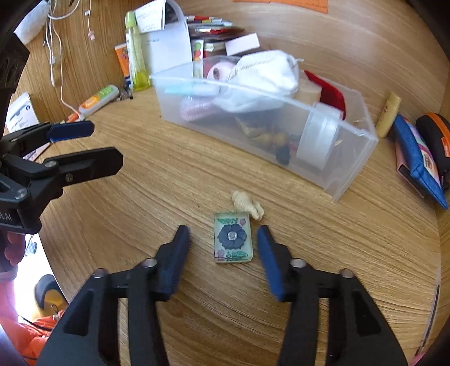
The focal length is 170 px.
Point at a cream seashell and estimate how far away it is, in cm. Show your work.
Pixel: (247, 203)
Opposite edges: (231, 196), (264, 212)
Size in the image = sqrt((264 - 231)**2 + (212 - 196)**2) = 37 px
Actual size ~ 2.9 cm
Distance = focal length * actual size / size in the image = 170 * 2.9 / 37 = 13.3 cm
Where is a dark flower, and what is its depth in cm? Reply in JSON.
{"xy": [232, 241], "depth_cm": 11.4}
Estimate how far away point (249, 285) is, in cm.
10.5
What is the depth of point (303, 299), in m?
0.052
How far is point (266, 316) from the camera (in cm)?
8.9
